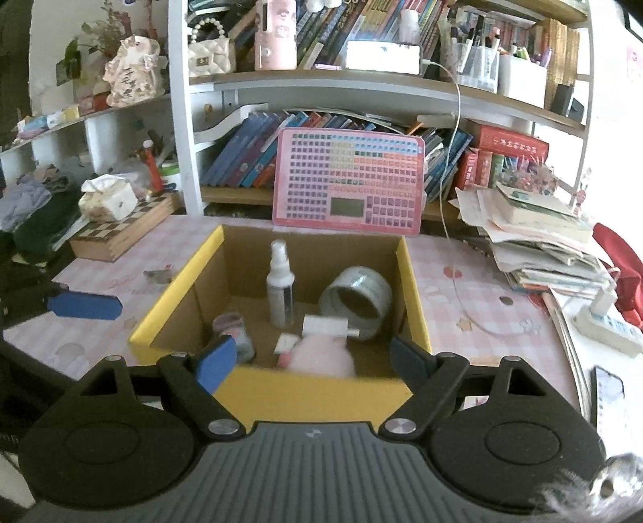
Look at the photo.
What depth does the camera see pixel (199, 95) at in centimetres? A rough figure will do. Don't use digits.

Sixty-four centimetres

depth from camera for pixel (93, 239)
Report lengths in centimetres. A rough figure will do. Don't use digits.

Fifty-one centimetres

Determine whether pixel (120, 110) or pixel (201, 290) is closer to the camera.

Pixel (201, 290)

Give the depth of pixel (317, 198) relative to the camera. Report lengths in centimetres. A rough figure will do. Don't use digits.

Sixty-three centimetres

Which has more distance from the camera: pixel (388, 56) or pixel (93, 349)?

Pixel (388, 56)

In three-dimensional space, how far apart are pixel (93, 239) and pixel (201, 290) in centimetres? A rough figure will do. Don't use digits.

Thirty-eight centimetres

